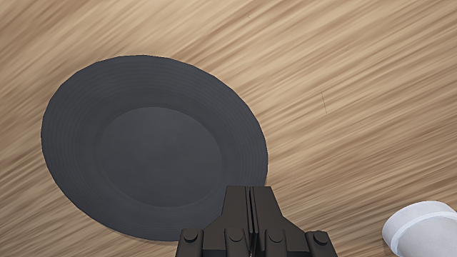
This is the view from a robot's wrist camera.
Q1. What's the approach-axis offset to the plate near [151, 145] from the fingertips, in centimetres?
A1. ~11.3 cm

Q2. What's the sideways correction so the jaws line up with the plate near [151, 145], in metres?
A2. left: 0.090 m

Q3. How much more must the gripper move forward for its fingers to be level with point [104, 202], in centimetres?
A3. ~10.2 cm

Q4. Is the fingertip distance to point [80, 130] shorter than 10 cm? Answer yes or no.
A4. no

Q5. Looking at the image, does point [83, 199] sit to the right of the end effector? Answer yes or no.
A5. no

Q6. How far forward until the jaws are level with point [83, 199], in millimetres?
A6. ~100 mm

